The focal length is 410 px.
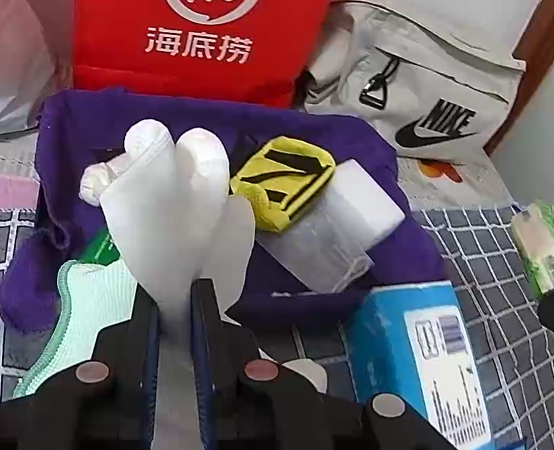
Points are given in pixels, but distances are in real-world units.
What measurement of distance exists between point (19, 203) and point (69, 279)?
19.1 centimetres

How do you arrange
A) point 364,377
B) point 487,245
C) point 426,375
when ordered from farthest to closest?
point 487,245
point 364,377
point 426,375

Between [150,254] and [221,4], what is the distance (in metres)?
0.28

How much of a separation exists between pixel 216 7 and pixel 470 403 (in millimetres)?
373

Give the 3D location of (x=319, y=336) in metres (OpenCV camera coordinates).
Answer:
(0.036, 0.087, 0.317)

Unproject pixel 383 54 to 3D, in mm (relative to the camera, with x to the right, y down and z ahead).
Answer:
(124, -179, 415)

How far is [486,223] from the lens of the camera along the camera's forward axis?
510 mm

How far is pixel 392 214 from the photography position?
380 millimetres

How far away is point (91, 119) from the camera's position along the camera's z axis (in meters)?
0.33

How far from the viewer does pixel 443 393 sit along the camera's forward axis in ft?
0.85

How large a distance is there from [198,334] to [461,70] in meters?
0.48

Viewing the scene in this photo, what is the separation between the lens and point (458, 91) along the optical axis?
1.501ft

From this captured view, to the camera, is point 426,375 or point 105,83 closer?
point 426,375

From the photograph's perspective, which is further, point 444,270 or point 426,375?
point 444,270

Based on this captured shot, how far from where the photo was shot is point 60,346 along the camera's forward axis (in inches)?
5.00

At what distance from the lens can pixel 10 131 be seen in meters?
0.30

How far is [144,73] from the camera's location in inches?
13.75

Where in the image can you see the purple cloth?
(341, 140)
